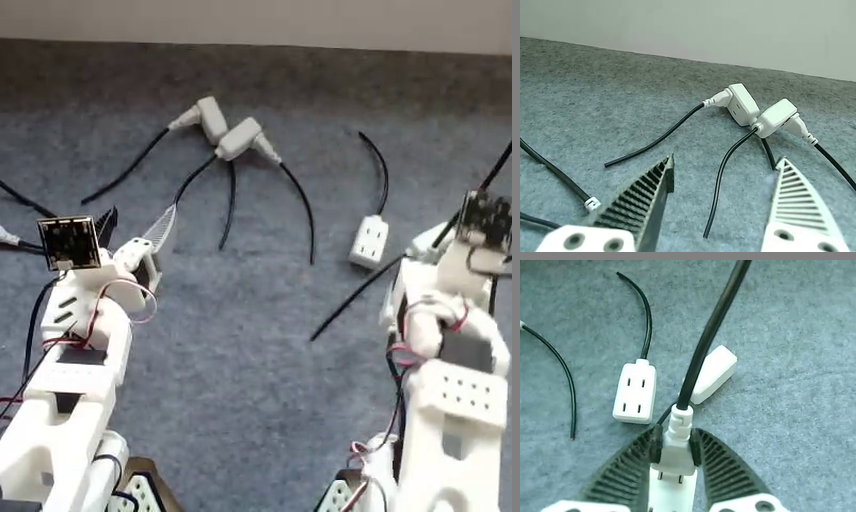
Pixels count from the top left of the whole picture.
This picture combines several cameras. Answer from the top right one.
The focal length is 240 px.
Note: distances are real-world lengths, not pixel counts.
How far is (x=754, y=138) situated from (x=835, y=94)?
0.647 ft

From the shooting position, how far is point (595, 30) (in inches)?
14.59

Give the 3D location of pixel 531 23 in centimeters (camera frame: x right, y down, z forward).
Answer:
(-24.2, -15.8, 36.4)

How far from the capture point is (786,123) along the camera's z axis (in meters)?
0.263

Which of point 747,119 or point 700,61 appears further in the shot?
point 700,61

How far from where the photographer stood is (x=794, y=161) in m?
0.254

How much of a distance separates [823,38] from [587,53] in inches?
14.49

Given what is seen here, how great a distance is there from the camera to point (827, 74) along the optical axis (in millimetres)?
413

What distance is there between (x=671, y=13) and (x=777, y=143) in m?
0.240

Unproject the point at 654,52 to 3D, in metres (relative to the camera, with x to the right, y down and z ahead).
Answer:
(-0.056, -0.121, 0.391)

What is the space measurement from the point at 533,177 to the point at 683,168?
128mm

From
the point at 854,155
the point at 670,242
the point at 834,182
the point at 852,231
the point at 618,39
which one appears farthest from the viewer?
the point at 618,39

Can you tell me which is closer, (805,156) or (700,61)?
(805,156)

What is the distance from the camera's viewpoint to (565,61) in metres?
0.339

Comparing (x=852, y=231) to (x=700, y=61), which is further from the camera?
(x=700, y=61)

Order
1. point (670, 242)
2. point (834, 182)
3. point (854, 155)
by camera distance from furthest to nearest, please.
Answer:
point (854, 155)
point (834, 182)
point (670, 242)

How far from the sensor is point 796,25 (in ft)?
1.186

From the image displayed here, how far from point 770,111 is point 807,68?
0.703 ft

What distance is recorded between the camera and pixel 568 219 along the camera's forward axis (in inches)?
6.95

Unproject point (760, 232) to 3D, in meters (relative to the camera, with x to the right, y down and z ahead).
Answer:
(0.058, 0.085, 0.189)

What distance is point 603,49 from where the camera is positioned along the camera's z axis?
0.380 m

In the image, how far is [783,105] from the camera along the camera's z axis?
0.258m

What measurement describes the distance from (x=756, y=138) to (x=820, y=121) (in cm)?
10.9
